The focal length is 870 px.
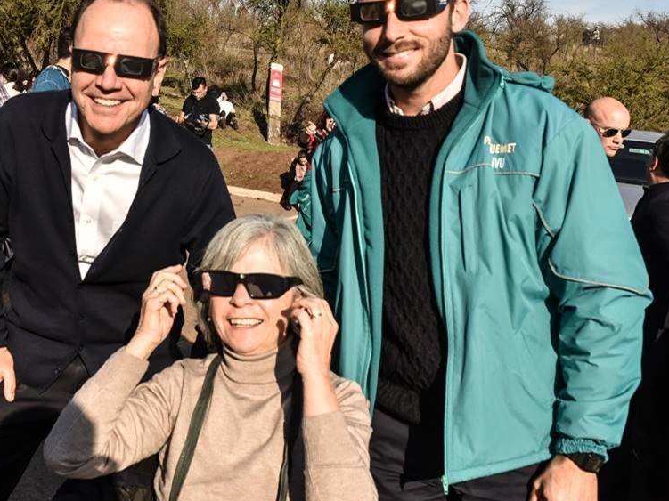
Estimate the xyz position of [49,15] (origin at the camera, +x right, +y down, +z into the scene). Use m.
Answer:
(-6.93, -5.71, 21.35)

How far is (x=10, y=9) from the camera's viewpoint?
20805mm

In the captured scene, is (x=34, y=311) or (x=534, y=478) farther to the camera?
(x=34, y=311)

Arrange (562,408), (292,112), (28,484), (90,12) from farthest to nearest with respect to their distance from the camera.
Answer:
(292,112)
(28,484)
(90,12)
(562,408)

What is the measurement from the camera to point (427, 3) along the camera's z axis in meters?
2.14

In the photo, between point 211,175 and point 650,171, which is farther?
point 650,171

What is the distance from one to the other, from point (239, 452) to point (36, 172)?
1.02 metres

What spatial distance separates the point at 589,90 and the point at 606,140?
1782cm

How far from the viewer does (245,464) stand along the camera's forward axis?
90.6 inches

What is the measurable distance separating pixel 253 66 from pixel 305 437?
24407 mm

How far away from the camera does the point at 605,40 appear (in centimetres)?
4151

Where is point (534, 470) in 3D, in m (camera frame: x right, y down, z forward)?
(0.50, 0.55, 2.16)

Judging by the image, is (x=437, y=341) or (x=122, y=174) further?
(x=122, y=174)

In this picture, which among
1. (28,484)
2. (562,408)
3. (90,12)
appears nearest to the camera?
(562,408)

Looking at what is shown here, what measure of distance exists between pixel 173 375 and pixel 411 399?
682mm

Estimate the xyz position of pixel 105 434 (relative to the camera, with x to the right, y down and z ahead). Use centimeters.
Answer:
(-60, 48, 226)

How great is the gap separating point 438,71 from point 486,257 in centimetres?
49

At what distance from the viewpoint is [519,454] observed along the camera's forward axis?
6.98 ft

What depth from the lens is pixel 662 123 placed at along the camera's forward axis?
22.3 metres

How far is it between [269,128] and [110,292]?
62.0 feet

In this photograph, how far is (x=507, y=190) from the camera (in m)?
2.06

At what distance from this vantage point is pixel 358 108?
2.38 m

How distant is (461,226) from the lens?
6.90 ft
